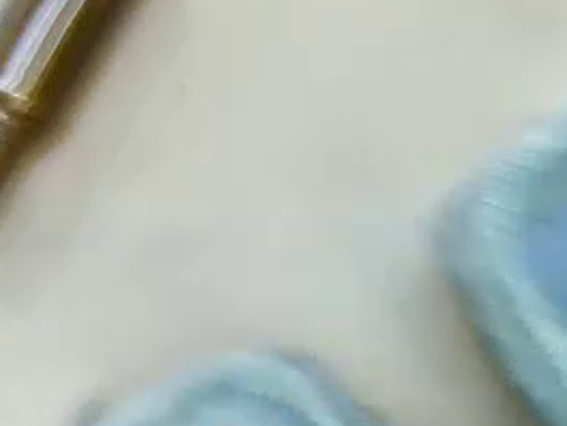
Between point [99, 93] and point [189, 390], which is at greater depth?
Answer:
point [99, 93]
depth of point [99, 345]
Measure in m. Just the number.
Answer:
0.356
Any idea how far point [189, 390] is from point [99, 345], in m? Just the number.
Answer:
0.098
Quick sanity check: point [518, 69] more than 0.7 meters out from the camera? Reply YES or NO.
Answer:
NO
